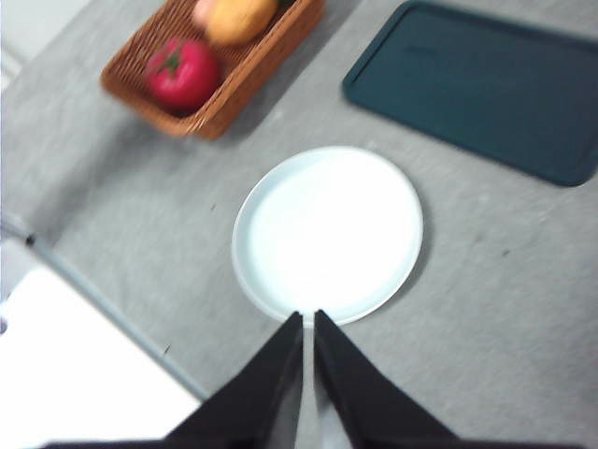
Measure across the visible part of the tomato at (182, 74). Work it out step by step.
Physical span ~ 8.6 cm
Edges: (157, 100), (208, 49)
Apparent span = sqrt((208 - 157)**2 + (100 - 49)**2) = 72 px
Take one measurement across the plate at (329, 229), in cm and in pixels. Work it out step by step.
Physical span ~ 18.6 cm
Edges: (233, 237), (421, 237)
Apparent span = 421 - 233 = 188 px
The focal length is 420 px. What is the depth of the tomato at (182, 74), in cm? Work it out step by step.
Distance = focal length * physical span / apparent span = 420 * 8.6 / 72 = 50.2 cm
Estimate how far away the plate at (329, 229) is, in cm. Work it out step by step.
Distance = focal length * physical span / apparent span = 420 * 18.6 / 188 = 41.6 cm
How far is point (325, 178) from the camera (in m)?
0.44
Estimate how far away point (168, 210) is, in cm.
48.9
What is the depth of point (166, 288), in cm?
44.6
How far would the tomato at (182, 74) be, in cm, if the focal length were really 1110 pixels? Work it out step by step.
Distance = focal length * physical span / apparent span = 1110 * 8.6 / 72 = 132.6 cm
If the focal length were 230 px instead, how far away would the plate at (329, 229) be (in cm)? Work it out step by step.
Distance = focal length * physical span / apparent span = 230 * 18.6 / 188 = 22.8 cm
